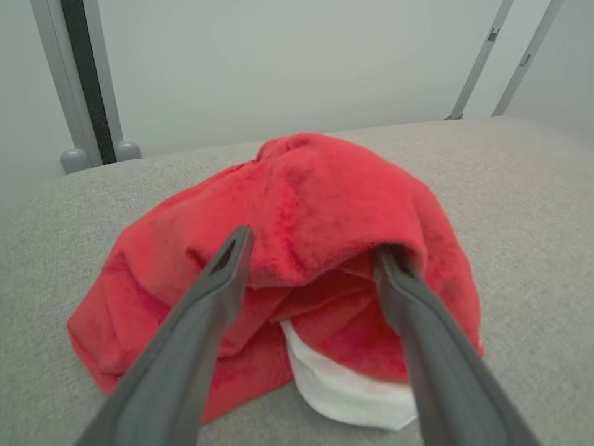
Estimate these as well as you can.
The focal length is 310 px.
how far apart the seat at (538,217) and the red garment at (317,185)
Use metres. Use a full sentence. The segment joining the seat at (538,217) and the red garment at (317,185) has a length of 0.306 m.
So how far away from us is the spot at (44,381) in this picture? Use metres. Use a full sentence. From the look of it, the spot at (44,381) is 0.157 m from the camera.
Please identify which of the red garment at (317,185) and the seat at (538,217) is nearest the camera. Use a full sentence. The nearer to the camera, of the red garment at (317,185) and the seat at (538,217), is the red garment.
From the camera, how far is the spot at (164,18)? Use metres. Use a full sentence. The camera sees the spot at (164,18) at a depth of 0.437 m.
